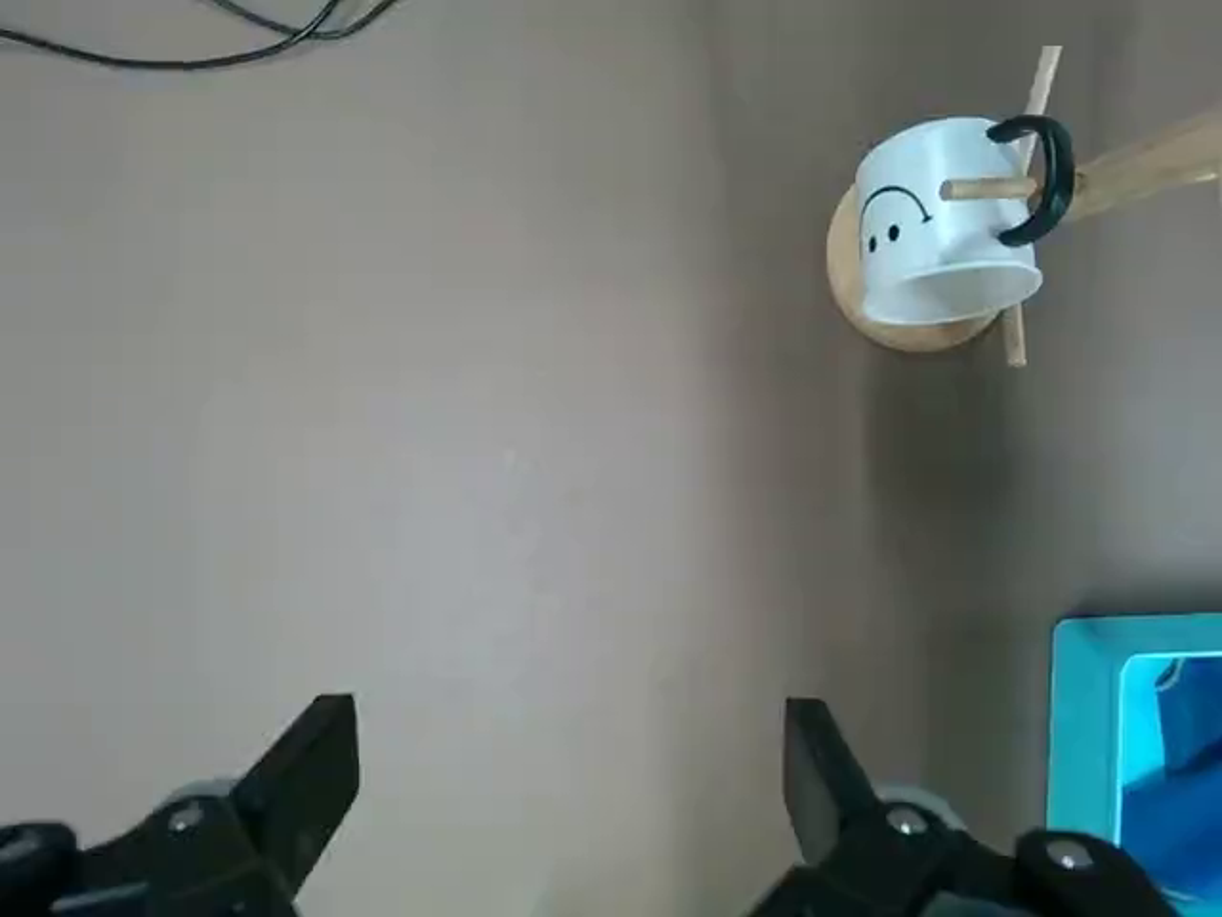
the white mug located at 940,258 physical width: 0.10 metres
